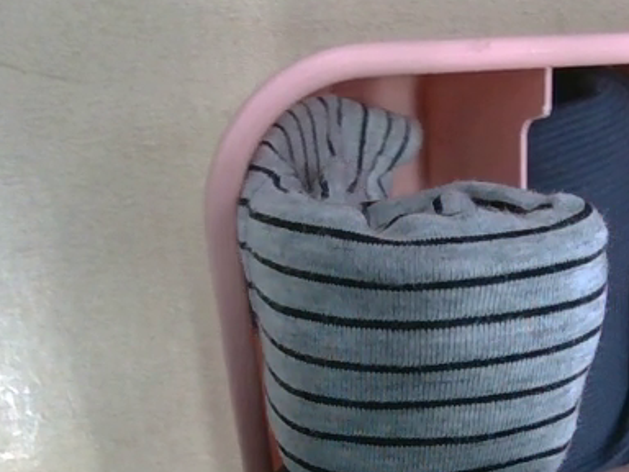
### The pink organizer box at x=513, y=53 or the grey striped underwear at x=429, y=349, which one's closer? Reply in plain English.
The grey striped underwear.

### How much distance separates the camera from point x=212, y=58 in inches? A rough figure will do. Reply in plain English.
Around 8 in.

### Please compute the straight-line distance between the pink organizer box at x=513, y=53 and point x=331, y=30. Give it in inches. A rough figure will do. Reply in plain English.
Estimated: 3 in.

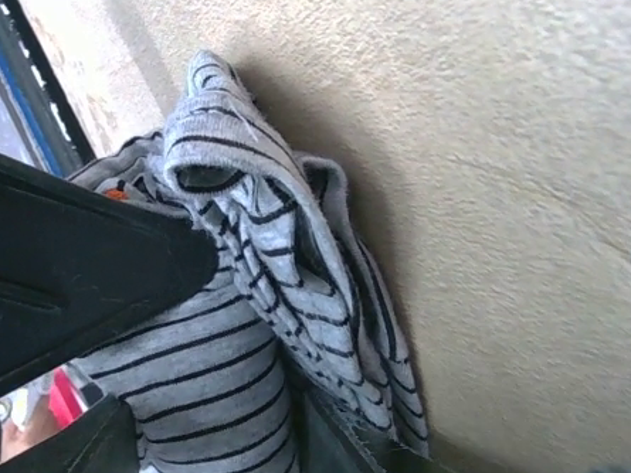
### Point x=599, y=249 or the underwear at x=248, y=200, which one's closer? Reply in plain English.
Point x=599, y=249.

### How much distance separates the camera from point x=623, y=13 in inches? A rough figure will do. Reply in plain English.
Around 2 in.

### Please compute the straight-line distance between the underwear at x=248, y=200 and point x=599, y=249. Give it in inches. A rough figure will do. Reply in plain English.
Estimated: 2 in.

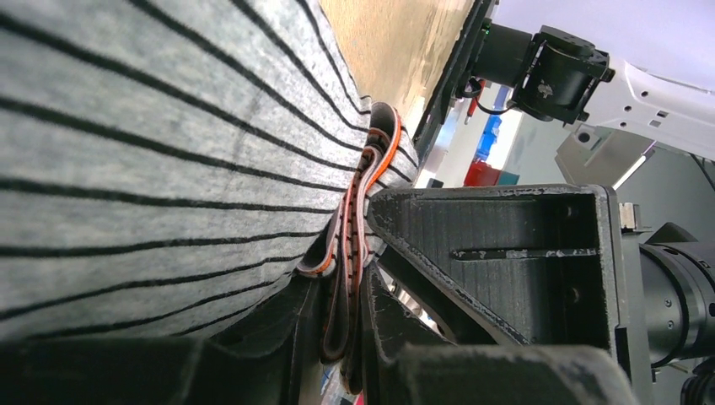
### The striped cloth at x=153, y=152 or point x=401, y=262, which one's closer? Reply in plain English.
The striped cloth at x=153, y=152.

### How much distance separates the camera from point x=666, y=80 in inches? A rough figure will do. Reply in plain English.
Around 15 in.

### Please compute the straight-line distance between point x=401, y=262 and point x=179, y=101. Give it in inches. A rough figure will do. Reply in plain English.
Estimated: 5 in.

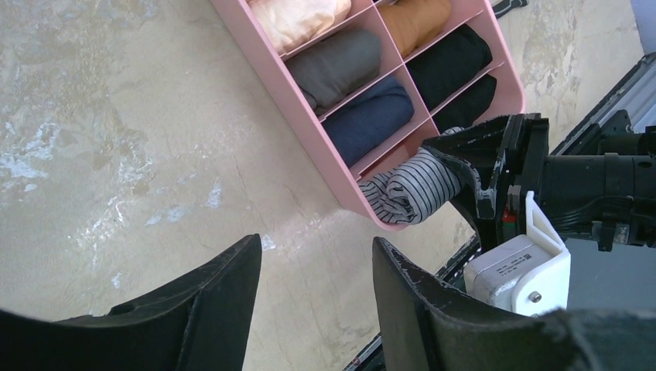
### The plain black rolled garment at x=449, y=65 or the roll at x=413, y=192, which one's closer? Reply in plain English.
The roll.

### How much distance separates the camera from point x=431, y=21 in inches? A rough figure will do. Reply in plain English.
Around 14 in.

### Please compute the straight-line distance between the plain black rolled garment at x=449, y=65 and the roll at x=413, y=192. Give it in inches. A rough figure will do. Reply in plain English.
Estimated: 6 in.

